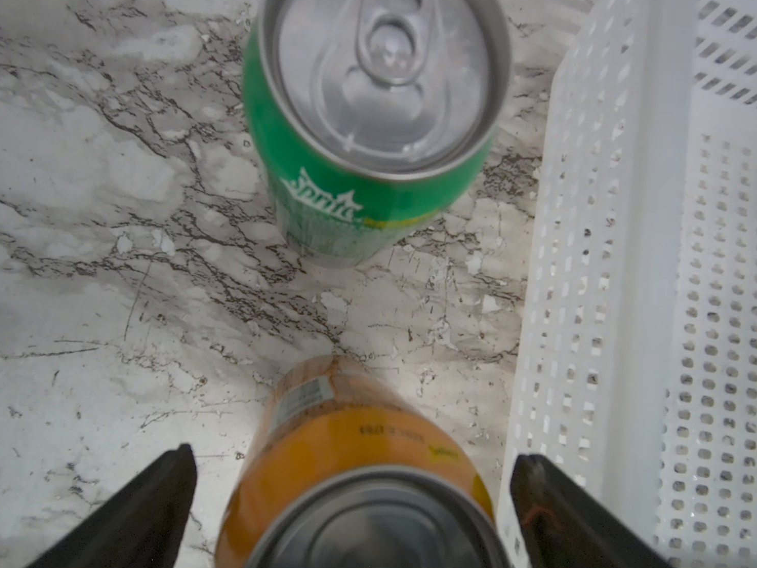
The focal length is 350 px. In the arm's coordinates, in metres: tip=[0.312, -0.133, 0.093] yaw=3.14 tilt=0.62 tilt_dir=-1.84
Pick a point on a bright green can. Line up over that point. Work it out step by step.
Bright green can: at (366, 120)
Spot straight below the gripper: (324, 402)
Error right in the picture ~ -0.003 m
Error up in the picture ~ 0.076 m
Picture right, in the arm's axes = (cos(yaw), sin(yaw)) = (cos(3.14), sin(3.14)) = (-1.000, 0.002)
Picture up, in the arm's axes = (-sin(yaw), cos(yaw)) = (-0.002, -1.000)
Move = error right * picture right + error up * picture up = -0.003 * (-1.000, 0.002) + 0.076 * (-0.002, -1.000) = (0.003, -0.076) m
New position = tip + move = (0.312, -0.133) + (0.003, -0.076) = (0.315, -0.209) m
Length of the move = sqrt(0.003**2 + (-0.076)**2) = 0.076 m
Lined up to begin with (within 0.02 m)? 0.076 >= 0.02, so no
